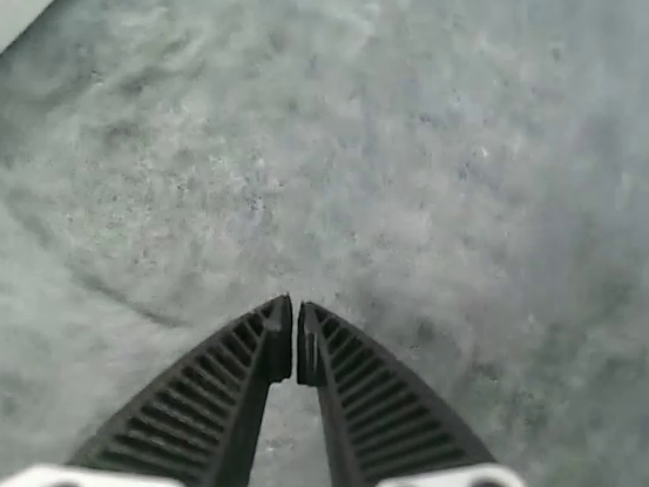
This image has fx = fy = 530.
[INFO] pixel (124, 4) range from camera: 20.5 centimetres
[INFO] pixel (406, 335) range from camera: 16.5 centimetres
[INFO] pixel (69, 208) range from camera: 17.7 centimetres
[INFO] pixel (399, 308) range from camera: 16.8 centimetres
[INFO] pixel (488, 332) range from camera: 16.6 centimetres
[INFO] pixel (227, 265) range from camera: 17.1 centimetres
